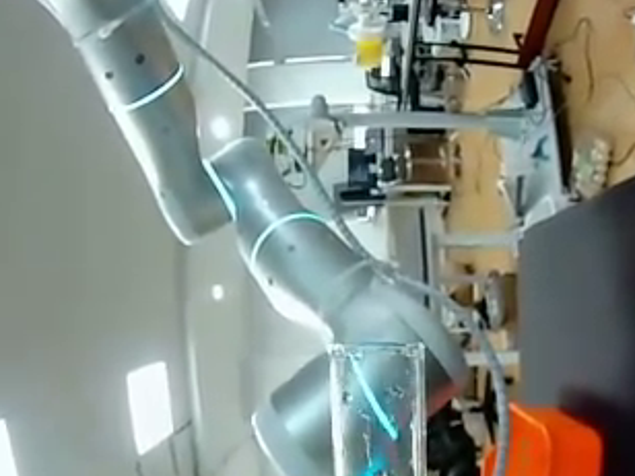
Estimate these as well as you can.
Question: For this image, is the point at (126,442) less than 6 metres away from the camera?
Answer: yes

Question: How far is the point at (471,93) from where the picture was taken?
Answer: about 3.69 metres

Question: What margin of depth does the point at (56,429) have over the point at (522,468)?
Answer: about 1.45 metres

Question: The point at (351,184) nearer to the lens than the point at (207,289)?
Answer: no

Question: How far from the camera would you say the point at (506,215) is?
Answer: about 2.84 metres

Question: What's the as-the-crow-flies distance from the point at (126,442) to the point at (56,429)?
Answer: about 0.76 metres

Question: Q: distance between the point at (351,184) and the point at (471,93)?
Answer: about 1.89 metres

